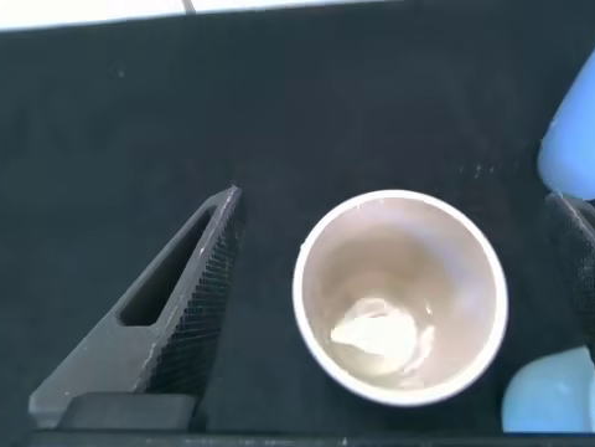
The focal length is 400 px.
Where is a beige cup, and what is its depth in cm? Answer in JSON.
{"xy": [366, 329], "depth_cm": 22.6}
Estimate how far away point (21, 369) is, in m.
0.22
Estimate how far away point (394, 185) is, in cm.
27.7
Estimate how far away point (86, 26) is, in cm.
33.5
